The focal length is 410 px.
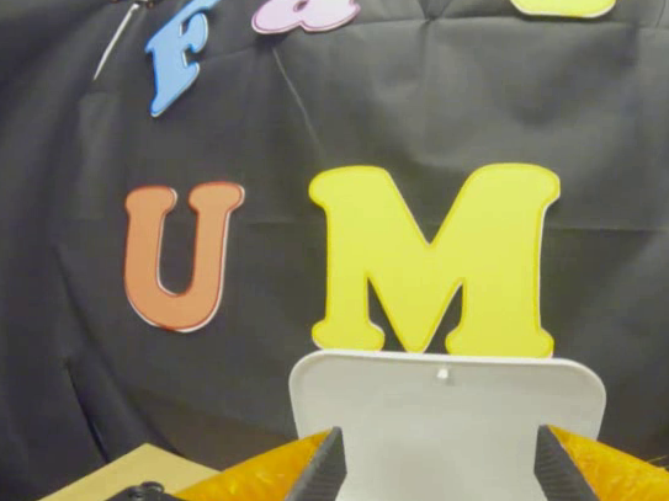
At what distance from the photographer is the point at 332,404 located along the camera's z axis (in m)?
0.22

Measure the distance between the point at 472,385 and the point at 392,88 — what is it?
51.0cm

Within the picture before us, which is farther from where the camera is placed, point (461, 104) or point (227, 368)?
point (227, 368)

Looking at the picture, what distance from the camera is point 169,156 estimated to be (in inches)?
28.56

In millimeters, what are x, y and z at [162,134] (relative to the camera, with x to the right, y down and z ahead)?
(-379, -266, 743)

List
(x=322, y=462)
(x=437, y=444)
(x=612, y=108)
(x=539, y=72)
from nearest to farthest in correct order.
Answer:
(x=322, y=462), (x=437, y=444), (x=612, y=108), (x=539, y=72)

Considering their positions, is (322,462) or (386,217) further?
(386,217)

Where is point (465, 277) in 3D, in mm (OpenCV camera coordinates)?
(168, 40, 488)

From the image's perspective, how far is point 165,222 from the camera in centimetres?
71.2

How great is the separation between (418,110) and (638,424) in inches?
23.94

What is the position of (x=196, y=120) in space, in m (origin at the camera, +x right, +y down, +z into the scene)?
(-0.286, -0.281, 0.705)

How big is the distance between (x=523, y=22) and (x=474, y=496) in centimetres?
68.2

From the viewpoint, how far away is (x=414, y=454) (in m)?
0.22

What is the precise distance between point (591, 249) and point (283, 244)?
0.44 m

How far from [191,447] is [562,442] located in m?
0.81

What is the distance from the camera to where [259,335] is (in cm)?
61.9

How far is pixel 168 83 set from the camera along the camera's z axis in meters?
0.76

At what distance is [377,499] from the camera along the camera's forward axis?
239 mm

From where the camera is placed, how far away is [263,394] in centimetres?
61.6

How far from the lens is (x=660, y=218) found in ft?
1.23

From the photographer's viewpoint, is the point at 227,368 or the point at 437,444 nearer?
the point at 437,444

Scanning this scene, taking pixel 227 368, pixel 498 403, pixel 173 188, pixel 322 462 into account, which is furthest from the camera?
pixel 173 188

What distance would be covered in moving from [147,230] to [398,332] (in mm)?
540
